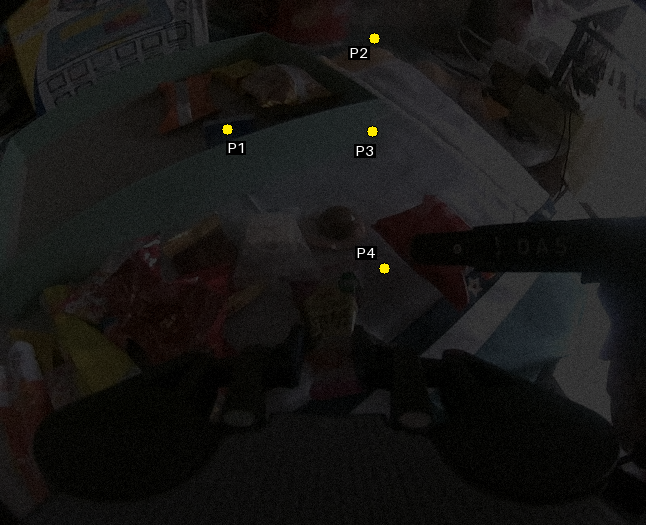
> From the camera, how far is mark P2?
It's about 18.8 inches away.
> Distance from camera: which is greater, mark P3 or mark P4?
Mark P3 is deeper.
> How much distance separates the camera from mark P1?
Looks like 10.2 inches.
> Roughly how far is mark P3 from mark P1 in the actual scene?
It's about 5.5 inches.
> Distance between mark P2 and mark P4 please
It comes to 20.6 inches.
